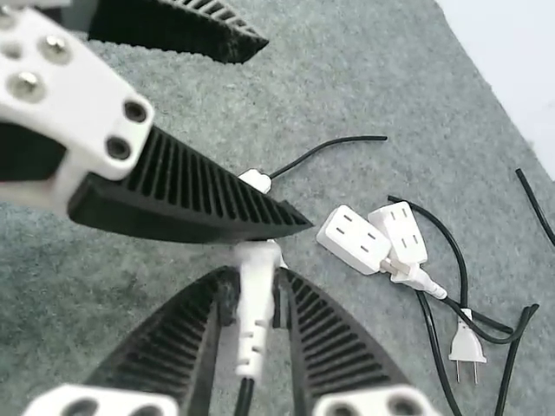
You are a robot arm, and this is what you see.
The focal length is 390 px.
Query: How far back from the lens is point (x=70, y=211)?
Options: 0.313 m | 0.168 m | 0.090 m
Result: 0.090 m
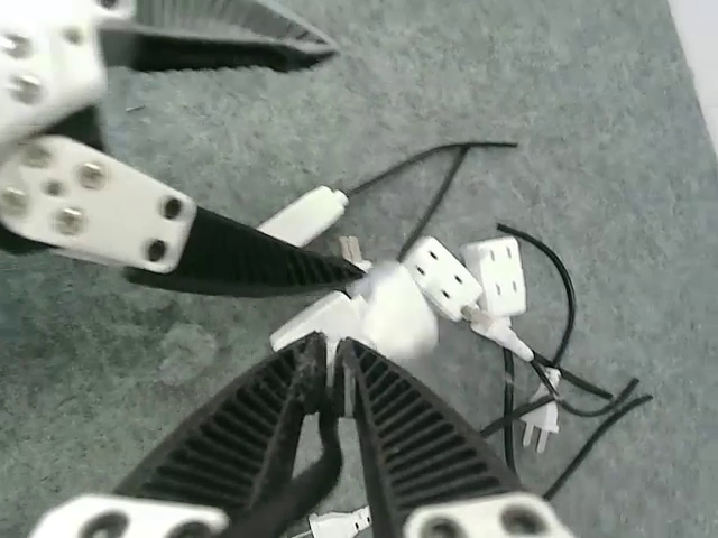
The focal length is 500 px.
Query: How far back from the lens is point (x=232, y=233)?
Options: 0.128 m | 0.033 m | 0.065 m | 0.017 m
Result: 0.128 m
